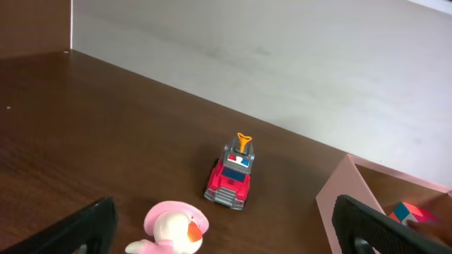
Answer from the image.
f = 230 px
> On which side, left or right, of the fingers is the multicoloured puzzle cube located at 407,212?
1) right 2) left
1
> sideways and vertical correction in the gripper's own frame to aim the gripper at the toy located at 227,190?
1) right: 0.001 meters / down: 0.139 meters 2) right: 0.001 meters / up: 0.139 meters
1
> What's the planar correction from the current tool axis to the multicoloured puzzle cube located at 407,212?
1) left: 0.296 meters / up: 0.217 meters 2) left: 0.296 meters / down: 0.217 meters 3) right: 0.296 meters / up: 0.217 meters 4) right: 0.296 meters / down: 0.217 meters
4
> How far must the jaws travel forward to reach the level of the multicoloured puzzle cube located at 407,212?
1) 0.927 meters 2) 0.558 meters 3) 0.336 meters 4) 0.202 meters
4
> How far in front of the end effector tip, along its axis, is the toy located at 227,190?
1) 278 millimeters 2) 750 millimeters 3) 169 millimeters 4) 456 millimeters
3
